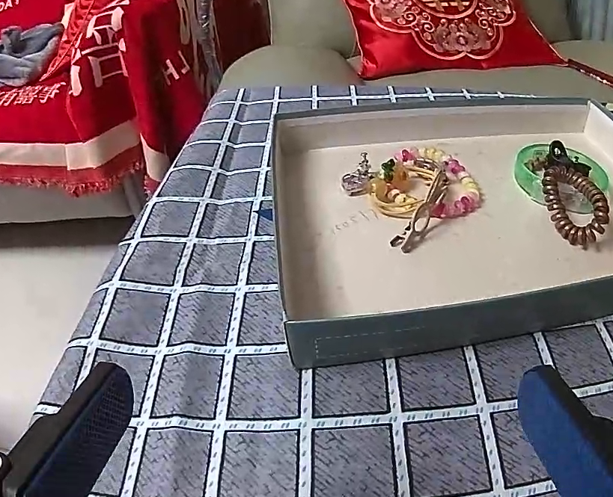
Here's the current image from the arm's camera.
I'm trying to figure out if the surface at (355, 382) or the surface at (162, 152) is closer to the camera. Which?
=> surface at (355, 382)
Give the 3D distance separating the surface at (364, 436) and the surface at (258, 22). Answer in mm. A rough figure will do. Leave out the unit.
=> 1394
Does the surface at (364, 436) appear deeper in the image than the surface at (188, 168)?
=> no
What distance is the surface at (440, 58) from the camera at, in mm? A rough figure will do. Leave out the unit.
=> 768
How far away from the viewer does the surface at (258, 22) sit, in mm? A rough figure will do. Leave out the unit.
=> 1322
